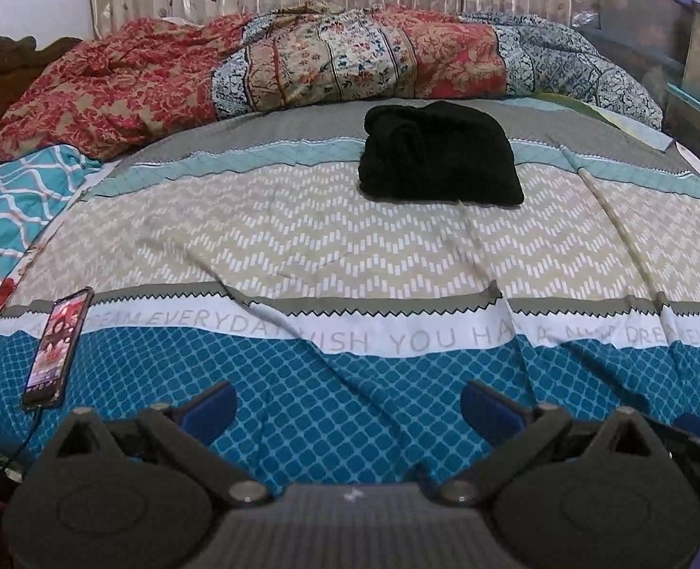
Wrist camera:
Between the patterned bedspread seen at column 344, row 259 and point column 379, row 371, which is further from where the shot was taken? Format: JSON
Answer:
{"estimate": "patterned bedspread seen at column 344, row 259"}
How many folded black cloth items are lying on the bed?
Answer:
One
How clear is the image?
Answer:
It is fairly clear overall, though somewhat grainy and soft in the details.
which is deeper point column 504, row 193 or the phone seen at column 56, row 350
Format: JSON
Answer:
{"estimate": "point column 504, row 193"}
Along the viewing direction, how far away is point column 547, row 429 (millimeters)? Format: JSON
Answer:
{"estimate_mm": 76}
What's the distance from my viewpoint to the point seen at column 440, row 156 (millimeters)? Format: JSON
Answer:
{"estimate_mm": 393}
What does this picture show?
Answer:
A gripper faces a bed covered with a patterned sheet, with a folded black cloth and a phone on it and a bunched-up floral blanket at the back.
